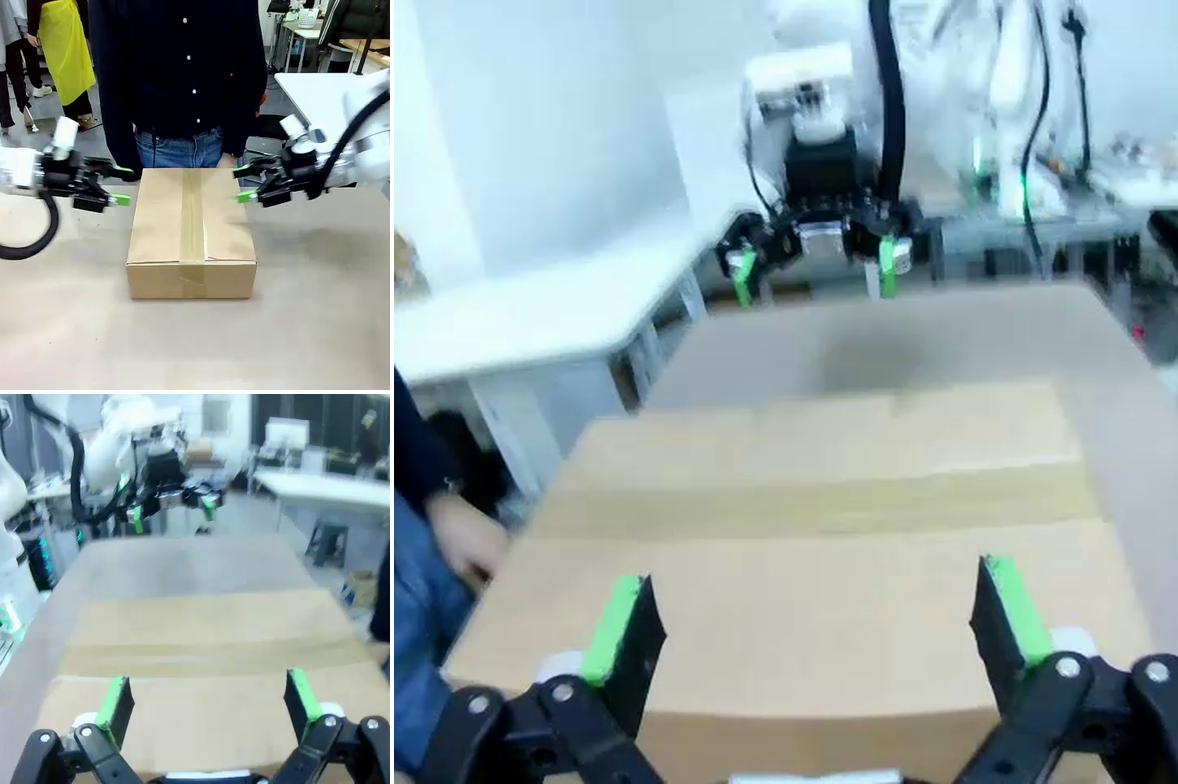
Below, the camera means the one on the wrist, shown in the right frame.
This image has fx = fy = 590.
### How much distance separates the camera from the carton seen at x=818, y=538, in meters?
approximately 0.311 m

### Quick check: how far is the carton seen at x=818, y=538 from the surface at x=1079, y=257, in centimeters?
approximately 201.8 cm

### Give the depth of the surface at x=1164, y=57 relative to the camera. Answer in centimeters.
approximately 229.4 cm

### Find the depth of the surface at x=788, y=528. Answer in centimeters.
approximately 32.0 cm

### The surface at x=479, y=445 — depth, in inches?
approximately 77.3 in

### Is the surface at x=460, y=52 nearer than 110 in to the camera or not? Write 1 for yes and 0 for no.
1

